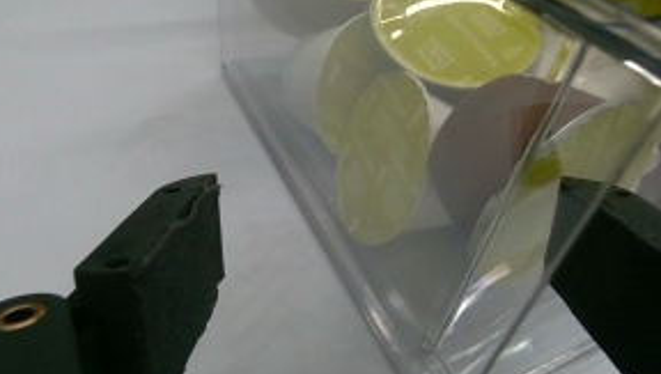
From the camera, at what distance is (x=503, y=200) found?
8.6 centimetres

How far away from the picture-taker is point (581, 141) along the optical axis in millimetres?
65

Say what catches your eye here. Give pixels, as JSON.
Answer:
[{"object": "clear box", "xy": [450, 248]}]

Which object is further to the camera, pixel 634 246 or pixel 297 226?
pixel 297 226

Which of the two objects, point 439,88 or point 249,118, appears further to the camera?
point 249,118

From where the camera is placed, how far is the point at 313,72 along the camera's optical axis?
151mm

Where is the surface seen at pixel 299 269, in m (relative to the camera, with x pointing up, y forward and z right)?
(-0.027, 0.167, -0.010)

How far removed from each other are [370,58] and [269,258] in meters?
0.081

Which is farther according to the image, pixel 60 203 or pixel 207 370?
pixel 60 203

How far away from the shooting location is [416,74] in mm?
101

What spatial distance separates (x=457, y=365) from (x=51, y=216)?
0.460 ft

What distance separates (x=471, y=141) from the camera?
0.298ft

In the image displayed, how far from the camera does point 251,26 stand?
0.189 metres

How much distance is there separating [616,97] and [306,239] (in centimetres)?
12.7

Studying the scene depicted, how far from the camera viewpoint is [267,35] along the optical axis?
177 mm

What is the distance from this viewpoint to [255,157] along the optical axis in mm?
203

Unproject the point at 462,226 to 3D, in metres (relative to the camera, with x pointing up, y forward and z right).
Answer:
(-0.008, 0.102, 0.027)

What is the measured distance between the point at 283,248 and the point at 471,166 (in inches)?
3.68
